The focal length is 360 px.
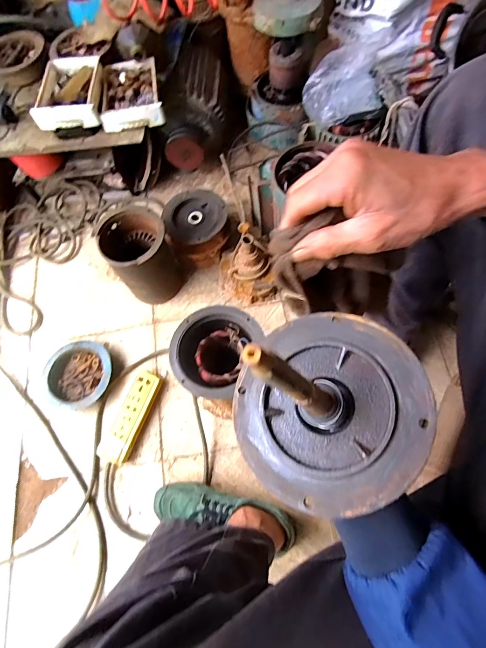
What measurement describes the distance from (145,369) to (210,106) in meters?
0.663

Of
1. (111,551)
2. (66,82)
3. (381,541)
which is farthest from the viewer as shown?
(66,82)

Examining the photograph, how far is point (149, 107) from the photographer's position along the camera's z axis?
74.7cm

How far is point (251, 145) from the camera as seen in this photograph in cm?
99.7

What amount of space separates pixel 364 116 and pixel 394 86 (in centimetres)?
9.2

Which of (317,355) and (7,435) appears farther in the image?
(7,435)

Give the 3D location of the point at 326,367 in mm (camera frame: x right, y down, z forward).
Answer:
(65, 34, 283)

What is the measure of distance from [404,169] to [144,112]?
2.272 feet

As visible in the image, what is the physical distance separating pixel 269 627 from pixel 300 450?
4.81 inches

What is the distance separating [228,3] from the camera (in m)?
0.878

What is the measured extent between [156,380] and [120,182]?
0.580 metres

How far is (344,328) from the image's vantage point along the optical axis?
284mm

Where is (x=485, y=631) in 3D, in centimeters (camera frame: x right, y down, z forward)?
(16.3, 20.7, 24.4)

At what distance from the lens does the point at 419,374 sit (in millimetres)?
253

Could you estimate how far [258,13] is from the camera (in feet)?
2.492

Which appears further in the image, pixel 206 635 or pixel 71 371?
pixel 71 371

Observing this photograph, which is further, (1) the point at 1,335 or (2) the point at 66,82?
(1) the point at 1,335

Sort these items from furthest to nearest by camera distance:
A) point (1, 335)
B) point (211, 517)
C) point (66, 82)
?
point (1, 335) > point (66, 82) > point (211, 517)

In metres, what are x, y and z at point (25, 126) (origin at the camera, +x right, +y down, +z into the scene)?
(-0.497, -0.452, 0.832)

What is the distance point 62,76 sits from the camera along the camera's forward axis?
2.656ft

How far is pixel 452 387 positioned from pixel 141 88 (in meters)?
0.843

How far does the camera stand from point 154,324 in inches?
33.26

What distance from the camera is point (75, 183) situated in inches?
39.60
